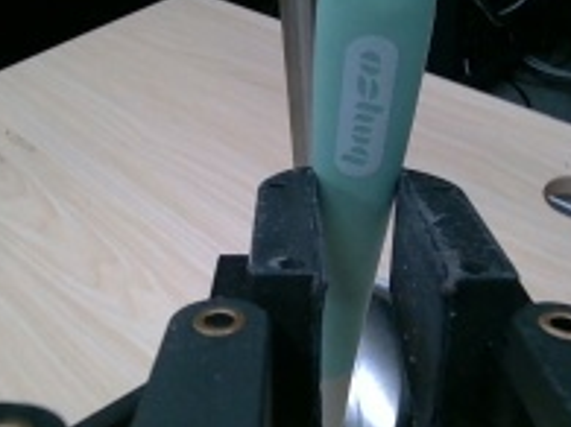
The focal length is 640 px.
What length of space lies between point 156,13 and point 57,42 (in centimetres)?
71.4

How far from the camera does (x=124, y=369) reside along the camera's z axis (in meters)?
0.381

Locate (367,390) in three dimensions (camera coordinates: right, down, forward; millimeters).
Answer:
(44, 95, 349)

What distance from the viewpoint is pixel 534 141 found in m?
0.495

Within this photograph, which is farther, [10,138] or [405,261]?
[10,138]

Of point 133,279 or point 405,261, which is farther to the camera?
point 133,279

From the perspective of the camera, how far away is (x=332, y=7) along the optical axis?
85 mm

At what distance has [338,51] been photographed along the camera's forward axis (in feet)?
0.288

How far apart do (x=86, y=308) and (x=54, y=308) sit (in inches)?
0.86

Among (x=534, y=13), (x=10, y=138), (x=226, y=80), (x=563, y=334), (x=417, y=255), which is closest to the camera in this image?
(x=563, y=334)

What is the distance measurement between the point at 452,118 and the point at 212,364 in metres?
0.495

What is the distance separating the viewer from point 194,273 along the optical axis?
0.429 metres

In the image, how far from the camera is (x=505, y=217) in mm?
440

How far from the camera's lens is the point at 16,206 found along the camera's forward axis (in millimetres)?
495

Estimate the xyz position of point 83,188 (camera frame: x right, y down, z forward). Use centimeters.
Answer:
(-16.0, -2.0, 50.3)

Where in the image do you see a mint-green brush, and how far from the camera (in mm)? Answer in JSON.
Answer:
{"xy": [370, 97], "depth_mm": 91}

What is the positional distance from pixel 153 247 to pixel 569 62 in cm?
148.9

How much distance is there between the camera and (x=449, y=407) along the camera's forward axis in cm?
7.9
